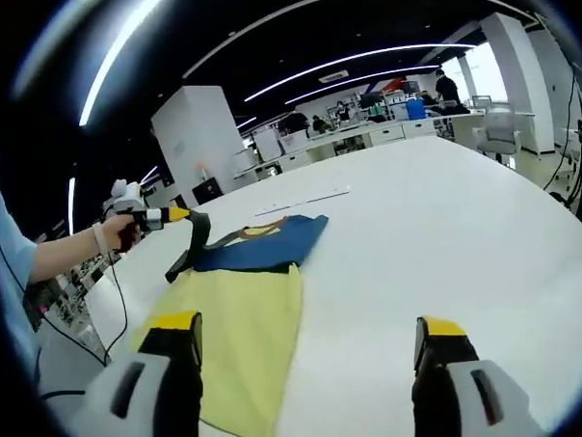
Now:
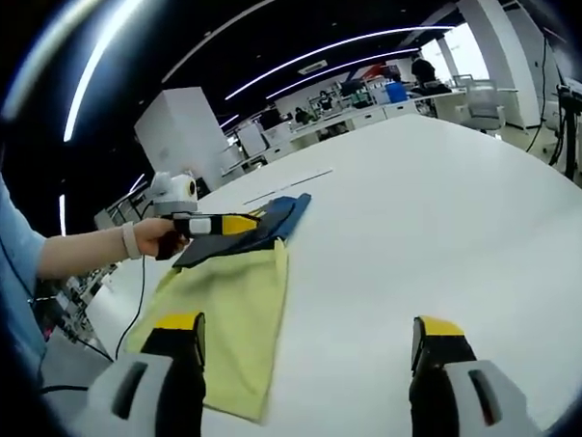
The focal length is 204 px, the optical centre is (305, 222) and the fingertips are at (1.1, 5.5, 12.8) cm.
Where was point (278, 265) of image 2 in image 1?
[292, 292]
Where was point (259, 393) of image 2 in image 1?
[269, 420]
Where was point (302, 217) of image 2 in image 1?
[318, 241]
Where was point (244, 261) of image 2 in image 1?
[256, 280]
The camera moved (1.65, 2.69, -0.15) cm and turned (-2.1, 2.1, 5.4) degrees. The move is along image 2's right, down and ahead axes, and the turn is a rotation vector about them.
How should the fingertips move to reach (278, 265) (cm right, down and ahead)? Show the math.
Match in image 1: (292, 292)
Lens distortion: too large to triangulate
Depth by eye: about 25.0 cm
Right of the camera = (x - centre x) * depth / focal length = (278 - 305) * 25.0 / 204 = -3.3 cm
Down from the camera = (y - centre y) * depth / focal length = (265 - 222) * 25.0 / 204 = 5.3 cm
From the fingertips = (right, down, depth) - fingertips = (-3.3, 5.3, 25.0) - (1.1, 5.5, 12.8) = (-4.4, -0.2, 12.2) cm
If I closed now, would that point be between the fingertips? no
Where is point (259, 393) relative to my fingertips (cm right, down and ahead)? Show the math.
Match in image 1: (269, 420)
Lens distortion: too large to triangulate
Depth by eye: about 11.6 cm
Right of the camera: about -3.6 cm
Down from the camera: about 13.6 cm
From the fingertips = (right, down, depth) - fingertips = (-3.6, 13.6, 11.6) - (1.1, 5.5, 12.8) = (-4.7, 8.1, -1.2) cm
If I closed now, would that point be between the fingertips? no
